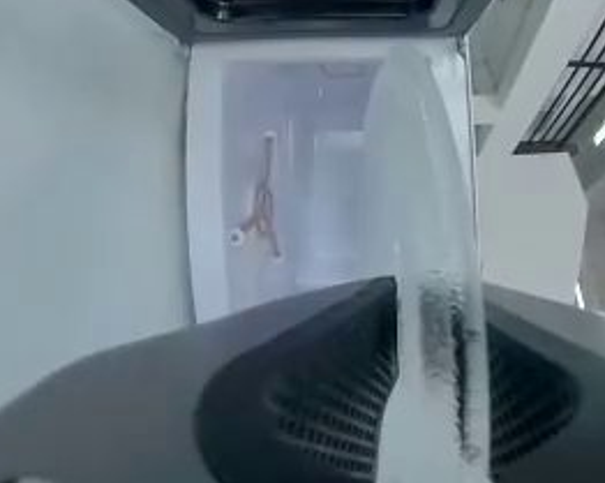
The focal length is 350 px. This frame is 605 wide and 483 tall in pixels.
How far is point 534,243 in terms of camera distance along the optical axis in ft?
11.140

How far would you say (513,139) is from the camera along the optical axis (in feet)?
10.586

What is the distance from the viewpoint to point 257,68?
268 millimetres

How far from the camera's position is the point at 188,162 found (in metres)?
0.292

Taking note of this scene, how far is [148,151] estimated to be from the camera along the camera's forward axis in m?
0.265

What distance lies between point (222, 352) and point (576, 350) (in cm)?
7.8

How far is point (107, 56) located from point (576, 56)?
142.16 inches

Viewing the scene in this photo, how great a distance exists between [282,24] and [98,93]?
130 millimetres

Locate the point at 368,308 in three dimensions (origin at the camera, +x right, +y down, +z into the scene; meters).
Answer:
(0.018, 0.020, 0.103)

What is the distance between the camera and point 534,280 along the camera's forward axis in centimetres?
344.1

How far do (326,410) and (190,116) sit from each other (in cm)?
25.5

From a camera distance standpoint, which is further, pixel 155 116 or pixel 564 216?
pixel 564 216

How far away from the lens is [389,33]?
0.717ft

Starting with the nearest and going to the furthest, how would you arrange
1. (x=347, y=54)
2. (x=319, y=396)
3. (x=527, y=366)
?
(x=527, y=366), (x=319, y=396), (x=347, y=54)

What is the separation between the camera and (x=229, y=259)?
1.010 ft

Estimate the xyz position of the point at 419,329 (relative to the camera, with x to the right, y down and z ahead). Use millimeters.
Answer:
(35, 29, 111)

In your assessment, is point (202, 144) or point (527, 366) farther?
point (202, 144)
